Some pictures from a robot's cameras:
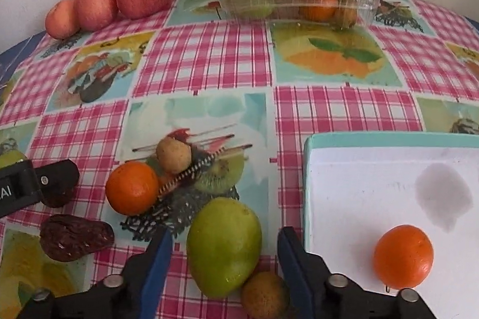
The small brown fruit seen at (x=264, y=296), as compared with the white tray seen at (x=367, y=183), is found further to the left in the image.
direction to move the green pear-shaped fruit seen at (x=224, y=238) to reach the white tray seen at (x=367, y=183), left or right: right
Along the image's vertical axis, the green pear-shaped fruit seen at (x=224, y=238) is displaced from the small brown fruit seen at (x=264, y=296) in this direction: up.
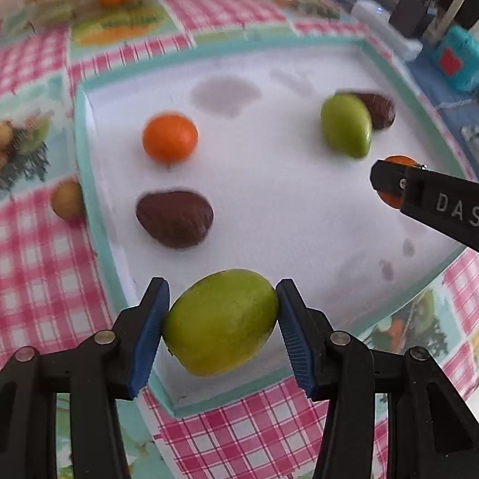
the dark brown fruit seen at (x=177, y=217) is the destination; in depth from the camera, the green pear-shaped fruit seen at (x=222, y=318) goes farther
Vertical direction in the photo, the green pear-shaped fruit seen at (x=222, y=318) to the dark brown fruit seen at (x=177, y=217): up.
